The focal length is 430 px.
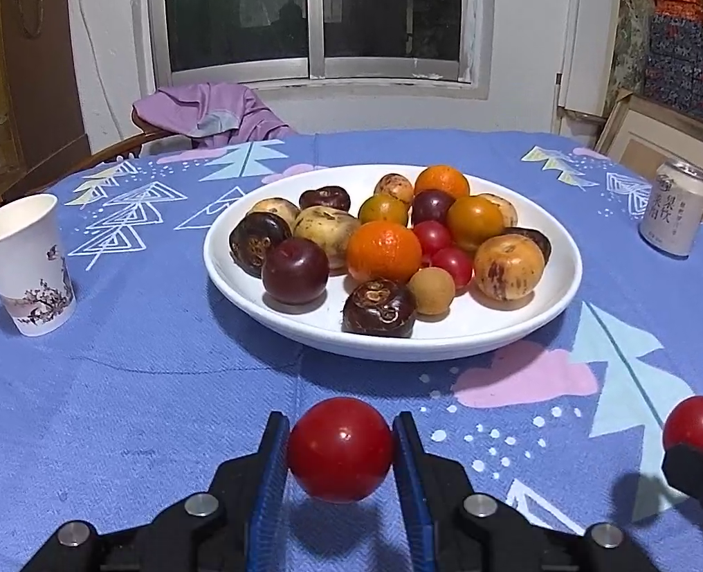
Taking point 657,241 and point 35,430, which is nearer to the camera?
point 35,430

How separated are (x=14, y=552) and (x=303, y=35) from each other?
5.018ft

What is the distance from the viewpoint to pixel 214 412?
0.197 meters

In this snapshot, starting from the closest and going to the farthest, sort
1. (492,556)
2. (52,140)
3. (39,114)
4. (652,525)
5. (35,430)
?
(492,556)
(652,525)
(35,430)
(39,114)
(52,140)

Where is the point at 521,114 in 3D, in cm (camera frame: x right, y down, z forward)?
(62.5, -64.1, 139.9)

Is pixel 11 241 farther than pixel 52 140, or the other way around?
pixel 52 140

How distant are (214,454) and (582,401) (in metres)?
0.191

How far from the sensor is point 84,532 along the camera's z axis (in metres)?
0.060

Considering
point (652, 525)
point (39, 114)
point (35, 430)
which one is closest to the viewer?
point (652, 525)

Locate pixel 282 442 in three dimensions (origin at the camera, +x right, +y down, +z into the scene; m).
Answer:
(-0.018, 0.041, 0.105)

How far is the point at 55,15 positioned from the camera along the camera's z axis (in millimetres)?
857

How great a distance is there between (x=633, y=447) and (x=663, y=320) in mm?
139

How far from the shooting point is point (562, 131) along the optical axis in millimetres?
1421

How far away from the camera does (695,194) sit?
0.306 m

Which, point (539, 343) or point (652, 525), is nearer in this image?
point (652, 525)

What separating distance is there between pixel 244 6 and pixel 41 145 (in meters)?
0.804

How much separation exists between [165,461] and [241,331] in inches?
3.79

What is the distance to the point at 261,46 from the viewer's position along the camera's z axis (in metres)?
1.298

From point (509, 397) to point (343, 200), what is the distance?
209 millimetres

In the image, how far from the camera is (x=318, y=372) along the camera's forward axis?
0.221 meters

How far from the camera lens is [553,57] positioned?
1.267 metres

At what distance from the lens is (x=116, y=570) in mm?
58

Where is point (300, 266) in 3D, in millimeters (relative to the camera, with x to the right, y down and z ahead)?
(-28, -11, 237)
